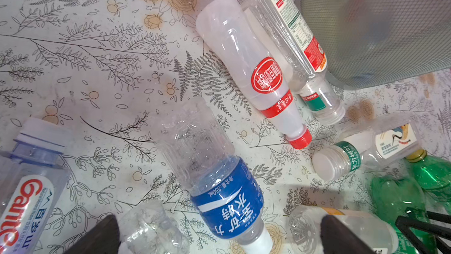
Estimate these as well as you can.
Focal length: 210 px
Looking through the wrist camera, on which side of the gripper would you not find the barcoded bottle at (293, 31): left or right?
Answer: left
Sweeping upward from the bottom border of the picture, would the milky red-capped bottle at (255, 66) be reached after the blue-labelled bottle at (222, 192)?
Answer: yes
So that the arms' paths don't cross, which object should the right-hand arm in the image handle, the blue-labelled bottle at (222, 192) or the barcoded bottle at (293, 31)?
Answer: the barcoded bottle
